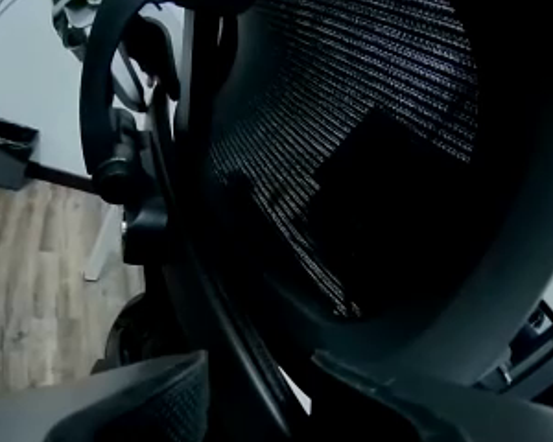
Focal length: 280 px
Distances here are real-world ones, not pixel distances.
As the crow flies, the point at [69, 113] to the point at [70, 26] is 124.7 cm.
Measured from the camera, the point at [50, 133] is 110.5 cm away.
Out of the point at [61, 116] and the point at [8, 232], closest to the camera is the point at [8, 232].
Of the point at [70, 26] and the point at [100, 290], the camera is closer to the point at [70, 26].
The distance of the point at [50, 133] from the point at [8, 232] is about 52.9 cm.
